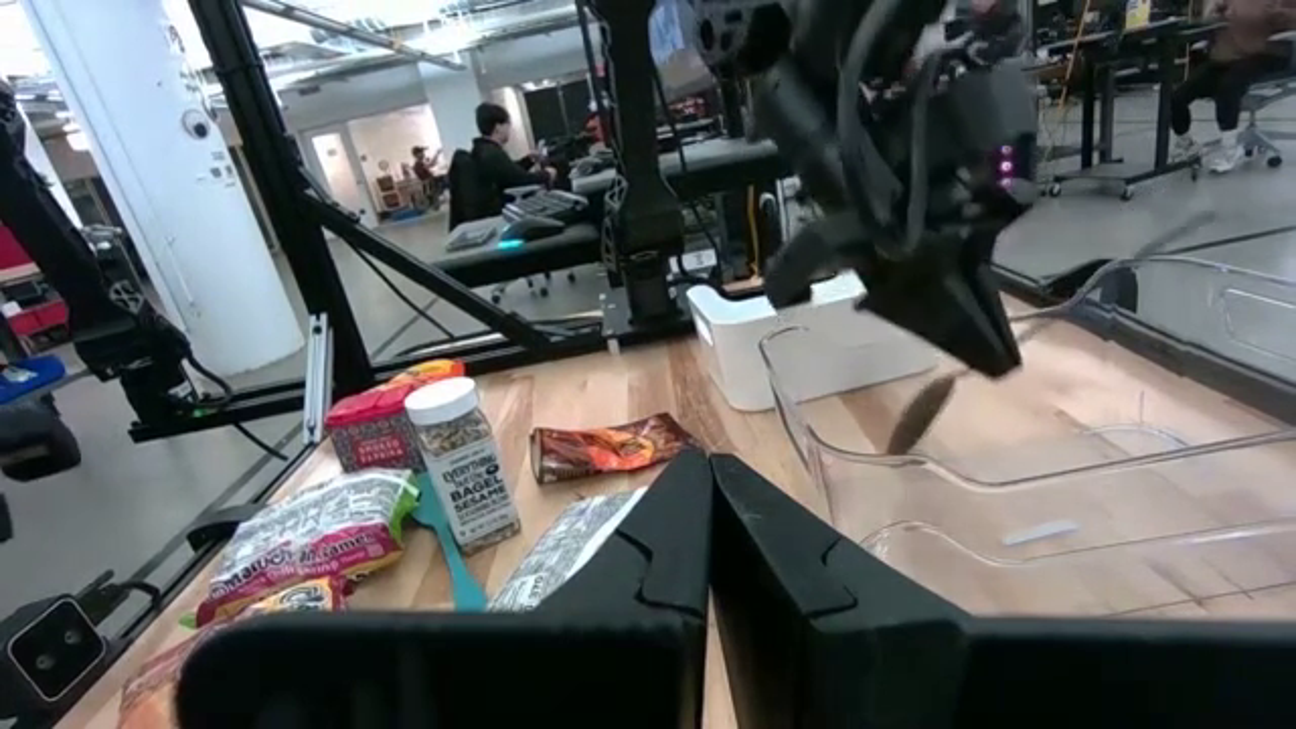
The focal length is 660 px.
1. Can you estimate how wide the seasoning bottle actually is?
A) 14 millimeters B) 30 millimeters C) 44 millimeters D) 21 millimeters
C
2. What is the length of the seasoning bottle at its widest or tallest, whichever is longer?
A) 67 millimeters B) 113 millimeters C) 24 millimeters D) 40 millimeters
B
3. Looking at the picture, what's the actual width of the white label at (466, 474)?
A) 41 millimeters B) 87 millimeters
A
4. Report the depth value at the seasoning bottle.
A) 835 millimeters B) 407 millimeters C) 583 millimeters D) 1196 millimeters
B
